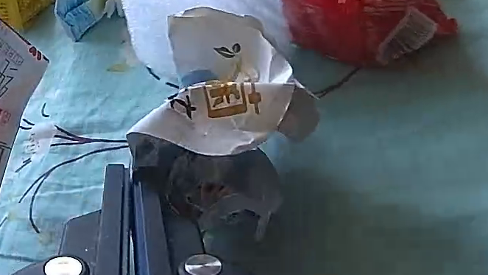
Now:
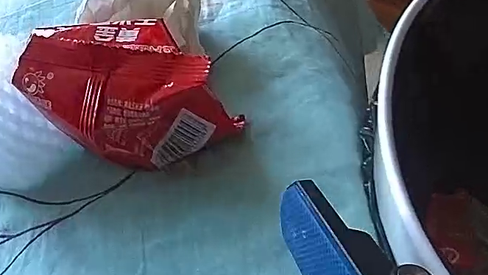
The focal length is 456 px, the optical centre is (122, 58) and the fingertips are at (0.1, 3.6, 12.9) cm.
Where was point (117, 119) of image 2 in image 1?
[377, 1]
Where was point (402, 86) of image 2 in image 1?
out of view
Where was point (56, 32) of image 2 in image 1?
out of view
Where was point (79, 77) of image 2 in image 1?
out of view
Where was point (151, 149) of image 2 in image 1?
[378, 45]
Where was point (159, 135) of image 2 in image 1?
[387, 30]
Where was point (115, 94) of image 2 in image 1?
out of view
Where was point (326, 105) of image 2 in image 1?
out of view
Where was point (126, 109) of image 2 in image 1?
out of view
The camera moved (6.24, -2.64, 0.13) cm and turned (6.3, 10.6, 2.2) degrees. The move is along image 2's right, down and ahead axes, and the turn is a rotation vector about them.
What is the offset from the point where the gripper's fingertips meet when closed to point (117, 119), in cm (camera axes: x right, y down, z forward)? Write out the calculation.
In image 1: (377, 1)
Lens distortion: too large to triangulate
Depth ≈ 15.8 cm
Right of the camera = (x - centre x) * depth / focal length = (117 - 122) * 15.8 / 456 = -0.2 cm
Down from the camera = (y - centre y) * depth / focal length = (119 - 58) * 15.8 / 456 = 2.1 cm
From the fingertips = (right, down, depth) - fingertips = (-0.2, 2.1, 15.8) - (0.1, 3.6, 12.9) = (-0.3, -1.5, 2.9) cm
Is that point where the fingertips would close? no
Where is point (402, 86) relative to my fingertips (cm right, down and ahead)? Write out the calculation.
In image 1: out of view, so can't triangulate
Depth ≈ 14.5 cm
Right of the camera ≈ 10.3 cm
Down from the camera ≈ 1.0 cm
From the fingertips = (right, down, depth) - fingertips = (10.3, 1.0, 14.5) - (0.1, 3.6, 12.9) = (10.2, -2.6, 1.6) cm
Is that point where the fingertips would close? no
